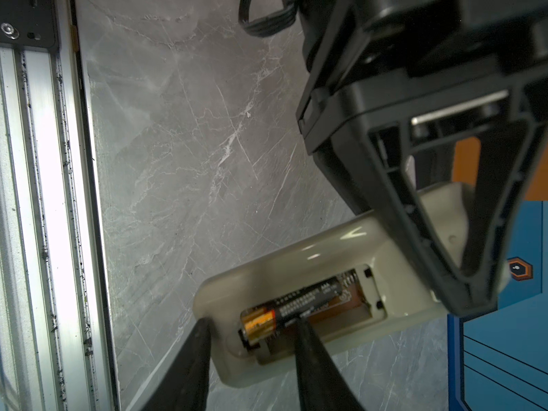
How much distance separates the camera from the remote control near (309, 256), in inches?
3.9 inches
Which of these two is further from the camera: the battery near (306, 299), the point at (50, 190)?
The point at (50, 190)
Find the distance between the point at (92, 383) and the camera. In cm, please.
26.5 centimetres
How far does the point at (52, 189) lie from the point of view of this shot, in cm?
23.8 centimetres
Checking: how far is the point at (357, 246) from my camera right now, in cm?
9.8 centimetres
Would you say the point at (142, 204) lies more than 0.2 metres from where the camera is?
Yes
